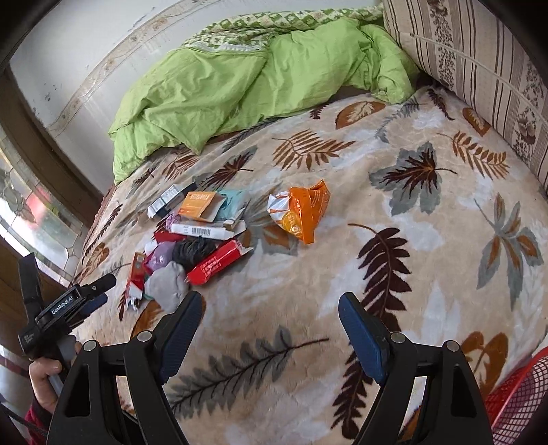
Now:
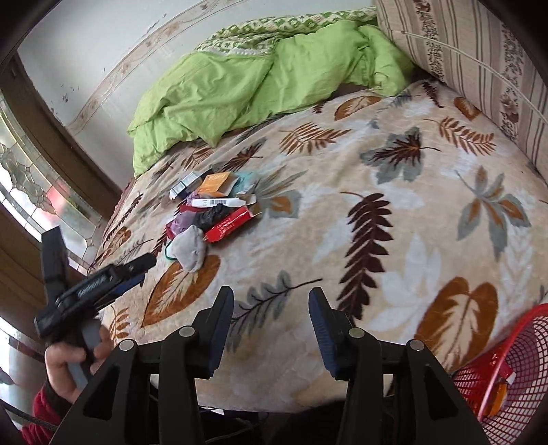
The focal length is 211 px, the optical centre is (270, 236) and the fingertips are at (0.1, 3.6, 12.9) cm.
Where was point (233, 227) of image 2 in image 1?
[220, 267]
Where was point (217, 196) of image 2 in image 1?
[200, 223]
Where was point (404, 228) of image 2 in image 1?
[423, 275]
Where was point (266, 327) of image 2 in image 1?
[264, 389]
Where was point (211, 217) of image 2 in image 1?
[193, 255]
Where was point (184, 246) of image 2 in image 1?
[163, 288]
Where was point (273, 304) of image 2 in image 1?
[271, 364]
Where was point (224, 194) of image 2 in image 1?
[208, 220]
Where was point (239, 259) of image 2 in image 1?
[228, 305]
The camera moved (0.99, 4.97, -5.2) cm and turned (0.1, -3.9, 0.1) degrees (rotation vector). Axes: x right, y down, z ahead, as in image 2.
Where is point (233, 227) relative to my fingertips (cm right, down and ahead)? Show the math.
Match in image 1: (220, 267)
Lens distortion: small
Without the rotation = (220, 267) rotated by (-0.1, 3.9, -0.1) degrees = (235, 267)
Disparity in y = 267 - 227 = 40 px
Pixels from centre = 267 - 236 = 31 px
Depth = (focal length · move down - pixels from centre · move ahead) / disparity = (211 · 4.97 - 31 · (-5.2)) / 40 = (1048.67 - (-161.2)) / 40 = 1209.87 / 40 = 30.2 cm
Right of the camera = (x - centre x) · depth / focal length = (233 - 270) · 30.2 / 211 = -5.3 cm
Down from the camera = (y - centre y) · depth / focal length = (227 - 236) · 30.2 / 211 = -1.3 cm
From the fingertips = (right, down, depth) - fingertips = (-5.3, -1.3, 30.2) - (0.1, 3.6, 12.9) = (-5.4, -4.9, 17.3) cm
If I closed now, would that point be between the fingertips? no
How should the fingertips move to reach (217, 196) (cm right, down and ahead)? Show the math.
Match in image 1: (200, 223)
Lens distortion: small
Without the rotation = (200, 223) rotated by (-0.1, 3.9, -0.1) degrees = (216, 224)
Disparity in y = 224 - 196 = 28 px
Pixels from centre = 224 - 236 = -12 px
Depth = (focal length · move down - pixels from centre · move ahead) / disparity = (211 · 4.97 - (-12) · (-5.2)) / 28 = (1048.67 - 62.4) / 28 = 986.27 / 28 = 35.2 cm
Right of the camera ≈ -9.1 cm
Down from the camera ≈ -6.9 cm
From the fingertips = (right, down, depth) - fingertips = (-9.1, -6.9, 35.2) - (0.1, 3.6, 12.9) = (-9.2, -10.5, 22.3) cm
If I closed now, would that point be between the fingertips? no
